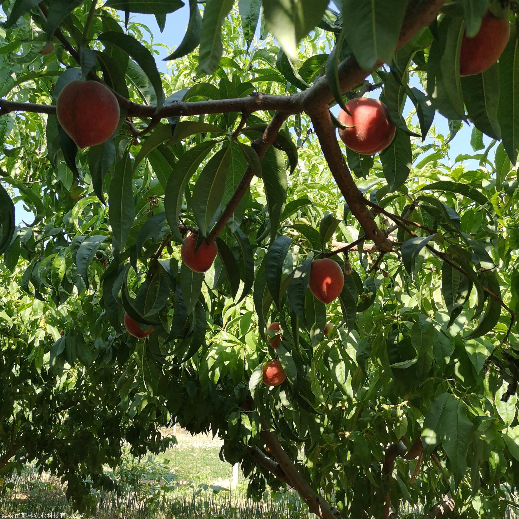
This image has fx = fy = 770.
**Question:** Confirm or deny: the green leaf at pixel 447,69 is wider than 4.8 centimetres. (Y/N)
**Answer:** N

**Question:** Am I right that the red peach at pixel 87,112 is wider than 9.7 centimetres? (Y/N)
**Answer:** N

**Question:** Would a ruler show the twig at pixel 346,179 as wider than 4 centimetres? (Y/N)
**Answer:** N

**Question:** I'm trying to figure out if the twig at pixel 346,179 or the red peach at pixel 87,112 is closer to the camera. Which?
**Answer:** The red peach, I think.

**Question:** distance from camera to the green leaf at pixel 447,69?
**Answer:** Estimated at 74.9 centimetres.

